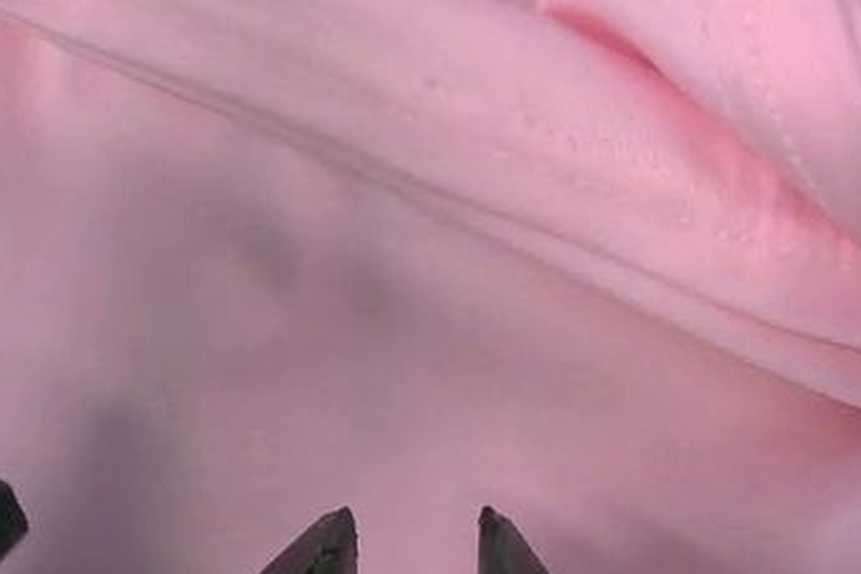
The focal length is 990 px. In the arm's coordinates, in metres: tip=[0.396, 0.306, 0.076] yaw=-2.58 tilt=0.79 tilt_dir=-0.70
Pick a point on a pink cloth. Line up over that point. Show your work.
Pink cloth: pixel (638, 185)
Where the gripper would land: (498, 476)
Error right in the picture: about 0.028 m
Error up in the picture: about 0.054 m
Picture right, in the arm's axes = (cos(yaw), sin(yaw)) = (cos(-2.58), sin(-2.58)) = (-0.846, -0.533)
Picture up, in the arm's axes = (-sin(yaw), cos(yaw)) = (0.533, -0.846)
Move = error right * picture right + error up * picture up = 0.028 * (-0.846, -0.533) + 0.054 * (0.533, -0.846) = (0.005, -0.061) m
New position = tip + move = (0.396, 0.306) + (0.005, -0.061) = (0.401, 0.245) m
Distance to move = sqrt(0.005^2 + (-0.061)^2) = 0.061 m
Lined up already (within 0.02 m)? 0.061 >= 0.02, so no
